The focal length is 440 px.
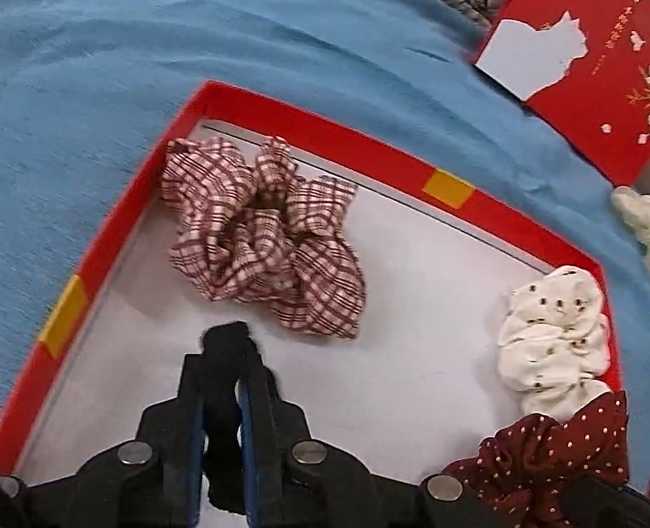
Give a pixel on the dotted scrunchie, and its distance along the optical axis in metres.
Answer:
(548,468), 0.133 metres

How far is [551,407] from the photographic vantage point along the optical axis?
0.170 meters

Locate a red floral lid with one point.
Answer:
(598, 44)

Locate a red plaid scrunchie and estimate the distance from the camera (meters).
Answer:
(266,242), 0.140 meters

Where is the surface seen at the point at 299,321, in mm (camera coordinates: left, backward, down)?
(9, -157, 21)

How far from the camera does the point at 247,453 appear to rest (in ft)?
0.264

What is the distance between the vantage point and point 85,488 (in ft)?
0.198

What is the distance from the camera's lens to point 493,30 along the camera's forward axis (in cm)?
37.1

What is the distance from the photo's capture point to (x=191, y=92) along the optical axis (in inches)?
8.60

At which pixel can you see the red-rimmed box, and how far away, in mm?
[117,235], 143 mm

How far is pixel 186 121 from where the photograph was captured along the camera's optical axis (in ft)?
0.588

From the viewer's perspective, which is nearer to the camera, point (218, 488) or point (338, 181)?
point (218, 488)

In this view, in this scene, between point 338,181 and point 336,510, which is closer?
point 336,510

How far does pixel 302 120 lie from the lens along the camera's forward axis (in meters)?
0.204

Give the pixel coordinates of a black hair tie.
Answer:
(228,344)

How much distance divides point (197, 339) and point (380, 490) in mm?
94

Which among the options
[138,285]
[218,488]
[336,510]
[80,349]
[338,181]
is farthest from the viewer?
[338,181]

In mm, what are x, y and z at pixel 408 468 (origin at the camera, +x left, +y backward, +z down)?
(-36, -154, 78)

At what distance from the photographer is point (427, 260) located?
0.215m

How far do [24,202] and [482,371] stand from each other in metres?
0.220

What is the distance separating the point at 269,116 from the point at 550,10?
0.349 m

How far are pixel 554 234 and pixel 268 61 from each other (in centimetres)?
21.1
